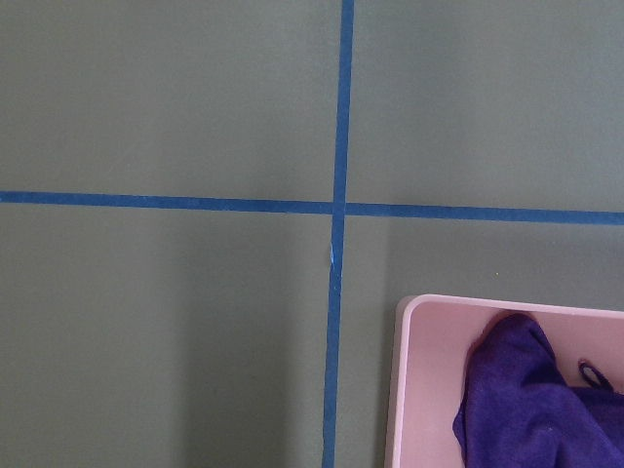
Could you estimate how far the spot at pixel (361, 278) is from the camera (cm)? Approximately 36.4 cm.
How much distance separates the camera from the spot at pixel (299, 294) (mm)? Approximately 366 mm.
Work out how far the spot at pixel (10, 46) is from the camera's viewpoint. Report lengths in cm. Approximately 39.1 cm.
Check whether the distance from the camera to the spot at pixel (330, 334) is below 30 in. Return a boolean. True
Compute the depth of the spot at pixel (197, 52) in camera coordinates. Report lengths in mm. Approximately 380 mm.
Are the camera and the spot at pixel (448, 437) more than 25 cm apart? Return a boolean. True
